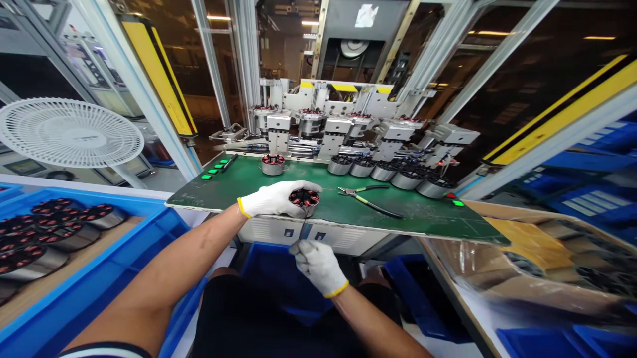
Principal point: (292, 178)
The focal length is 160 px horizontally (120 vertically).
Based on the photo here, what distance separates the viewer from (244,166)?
0.495 metres

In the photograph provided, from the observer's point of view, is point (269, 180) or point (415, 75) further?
point (415, 75)

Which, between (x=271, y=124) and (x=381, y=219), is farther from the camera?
(x=271, y=124)

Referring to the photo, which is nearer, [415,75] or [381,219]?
[381,219]

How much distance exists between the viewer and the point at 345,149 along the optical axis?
19.46 inches

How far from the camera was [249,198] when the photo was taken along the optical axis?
0.283m

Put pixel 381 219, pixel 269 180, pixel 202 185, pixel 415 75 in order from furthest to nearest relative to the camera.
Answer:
pixel 415 75
pixel 269 180
pixel 202 185
pixel 381 219

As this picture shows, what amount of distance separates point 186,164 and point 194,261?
0.402m

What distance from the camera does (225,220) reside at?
259mm

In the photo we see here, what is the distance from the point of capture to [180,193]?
1.198 feet

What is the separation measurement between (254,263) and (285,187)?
879mm

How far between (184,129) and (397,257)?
1017 millimetres

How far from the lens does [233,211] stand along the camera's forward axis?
0.876 ft

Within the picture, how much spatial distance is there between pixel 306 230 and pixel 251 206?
1.918 feet

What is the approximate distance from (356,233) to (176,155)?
79.5 cm

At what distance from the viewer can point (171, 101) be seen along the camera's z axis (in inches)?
13.67

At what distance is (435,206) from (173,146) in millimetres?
727

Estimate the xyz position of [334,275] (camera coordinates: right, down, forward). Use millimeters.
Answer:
(75, 230, 279)

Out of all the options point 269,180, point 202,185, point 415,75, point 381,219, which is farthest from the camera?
point 415,75

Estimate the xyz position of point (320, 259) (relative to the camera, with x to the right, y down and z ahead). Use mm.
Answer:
(53, 202, 292)

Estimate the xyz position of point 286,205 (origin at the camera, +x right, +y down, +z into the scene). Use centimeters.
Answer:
(-1.0, 6.2, 26.8)

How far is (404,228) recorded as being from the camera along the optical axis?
1.044 ft

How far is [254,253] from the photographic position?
3.007 ft
